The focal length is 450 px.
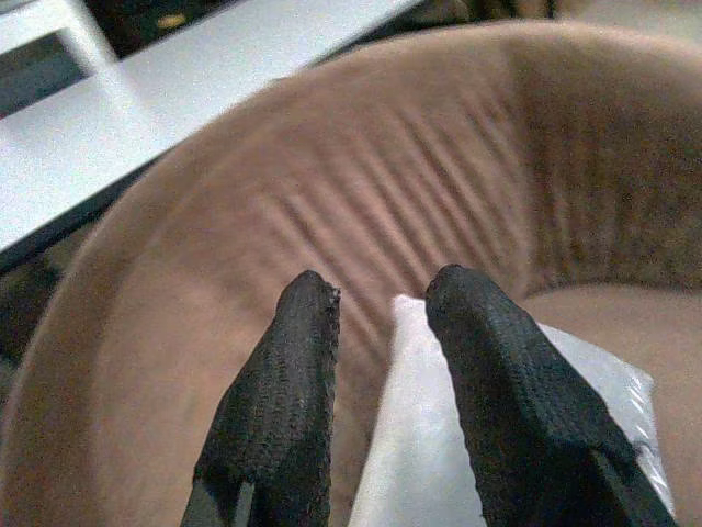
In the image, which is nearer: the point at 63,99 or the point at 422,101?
the point at 422,101

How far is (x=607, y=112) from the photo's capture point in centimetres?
51.5

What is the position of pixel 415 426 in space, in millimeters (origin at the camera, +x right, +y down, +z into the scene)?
(50, 130, 363)

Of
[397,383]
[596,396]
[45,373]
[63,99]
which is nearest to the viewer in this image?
[596,396]

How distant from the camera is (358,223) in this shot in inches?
19.53

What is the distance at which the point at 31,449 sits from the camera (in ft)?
0.987

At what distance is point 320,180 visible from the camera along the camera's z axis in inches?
19.02

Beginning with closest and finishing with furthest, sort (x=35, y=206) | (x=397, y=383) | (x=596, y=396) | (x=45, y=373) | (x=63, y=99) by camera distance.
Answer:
(x=596, y=396) → (x=45, y=373) → (x=397, y=383) → (x=35, y=206) → (x=63, y=99)

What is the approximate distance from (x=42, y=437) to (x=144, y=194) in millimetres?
229

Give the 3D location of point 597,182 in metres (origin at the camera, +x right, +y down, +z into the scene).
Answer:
(0.298, -0.103, 0.544)

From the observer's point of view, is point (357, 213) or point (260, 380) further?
point (357, 213)

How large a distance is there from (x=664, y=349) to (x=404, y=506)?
39.8 centimetres

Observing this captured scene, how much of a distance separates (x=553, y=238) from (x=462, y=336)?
0.570 metres

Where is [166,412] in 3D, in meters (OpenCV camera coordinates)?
(-0.140, 0.108, 0.332)

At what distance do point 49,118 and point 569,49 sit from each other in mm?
845

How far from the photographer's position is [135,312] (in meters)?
0.366

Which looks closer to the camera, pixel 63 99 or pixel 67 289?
pixel 67 289

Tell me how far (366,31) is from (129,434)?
60.3 cm

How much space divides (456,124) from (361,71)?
13.1 cm

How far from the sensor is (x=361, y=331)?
1.644 feet

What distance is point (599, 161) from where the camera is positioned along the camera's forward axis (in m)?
0.533

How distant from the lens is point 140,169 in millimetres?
501

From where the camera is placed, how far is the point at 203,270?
16.10 inches
